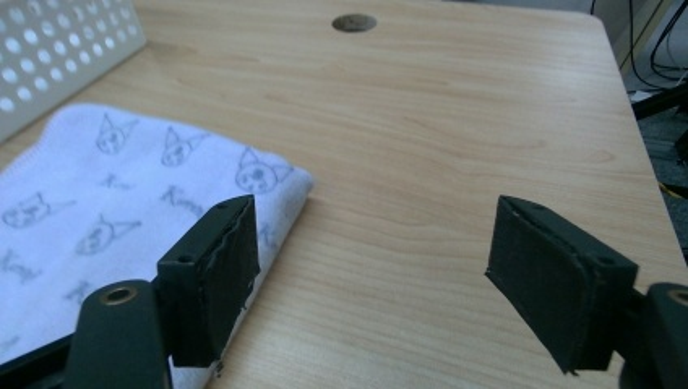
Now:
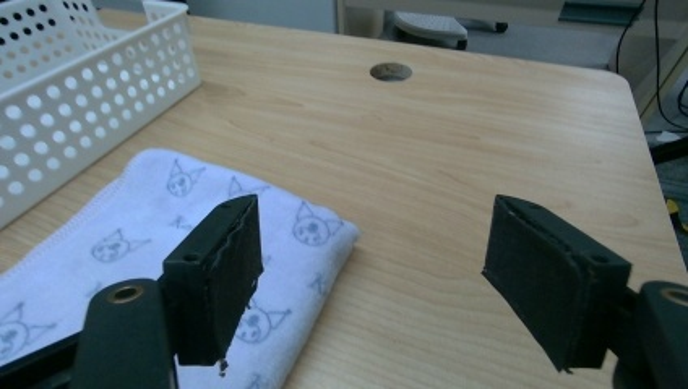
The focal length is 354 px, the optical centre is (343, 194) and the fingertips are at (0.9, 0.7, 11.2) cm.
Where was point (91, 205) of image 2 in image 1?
[7, 169]
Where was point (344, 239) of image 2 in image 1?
[295, 185]
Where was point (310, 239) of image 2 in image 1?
[255, 186]
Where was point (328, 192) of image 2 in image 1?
[284, 144]
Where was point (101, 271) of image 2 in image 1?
[13, 237]
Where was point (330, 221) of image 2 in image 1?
[277, 166]
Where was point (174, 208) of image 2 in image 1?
[105, 166]
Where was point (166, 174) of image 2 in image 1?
[95, 130]
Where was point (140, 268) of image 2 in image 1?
[61, 231]
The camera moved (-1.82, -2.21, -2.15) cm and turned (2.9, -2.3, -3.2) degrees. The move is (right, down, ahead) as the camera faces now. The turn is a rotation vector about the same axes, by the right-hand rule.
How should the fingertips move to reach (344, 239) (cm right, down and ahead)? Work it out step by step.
In image 1: (295, 185)
Lens distortion: small
With the camera's turn undone = (295, 185) rotated by (-2.9, 2.3, 3.2) degrees = (309, 201)
Shift in y = 201 − 239 = -38 px
Pixels from centre = 201 − 194 = 7 px
Depth = (focal length × move down − pixels from centre × move ahead) / shift = (354 × (-2.21) − 7 × (-2.15)) / (-38) = (-782.34 − (-15.05)) / (-38) = -767.29 / (-38) = 20.2 cm
Right of the camera = (x − centre x) × depth / focal length = (344 − 343) × 20.2 / 354 = 0.1 cm
Down from the camera = (y − centre y) × depth / focal length = (239 − 194) × 20.2 / 354 = 2.6 cm
Offset = (right, down, depth) − fingertips = (0.1, 2.6, 20.2) − (0.9, 0.7, 11.2) = (-0.8, 1.9, 9.0) cm
Between the fingers? no
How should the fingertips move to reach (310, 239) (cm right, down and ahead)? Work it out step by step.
In image 1: (255, 186)
Lens distortion: small
With the camera's turn undone = (255, 186) rotated by (-2.9, 2.3, 3.2) degrees = (270, 199)
Shift in x = 270 − 310 = -40 px
Pixels from centre = 270 − 343 = -73 px
Depth = (focal length × move right − pixels from centre × move ahead) / shift = (354 × (-1.82) − (-73) × (-2.15)) / (-40) = (-644.28 − 156.95) / (-40) = -801.23 / (-40) = 20.0 cm
Right of the camera = (x − centre x) × depth / focal length = (310 − 343) × 20.0 / 354 = -1.9 cm
Down from the camera = (y − centre y) × depth / focal length = (239 − 194) × 20.0 / 354 = 2.5 cm
Offset = (right, down, depth) − fingertips = (-1.9, 2.5, 20.0) − (0.9, 0.7, 11.2) = (-2.8, 1.8, 8.8) cm
Between the fingers? no
